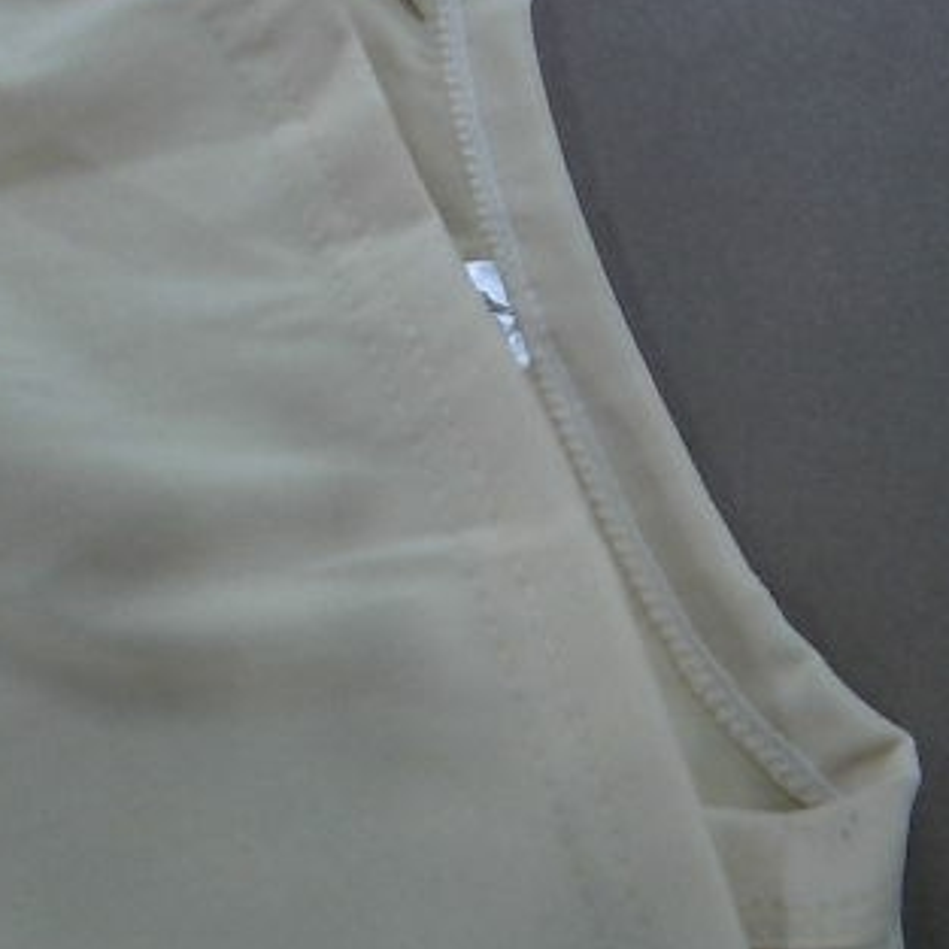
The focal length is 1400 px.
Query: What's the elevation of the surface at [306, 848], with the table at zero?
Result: The surface at [306, 848] is 0 millimetres above the table.
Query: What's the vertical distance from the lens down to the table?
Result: The camera is 201 millimetres above the table.
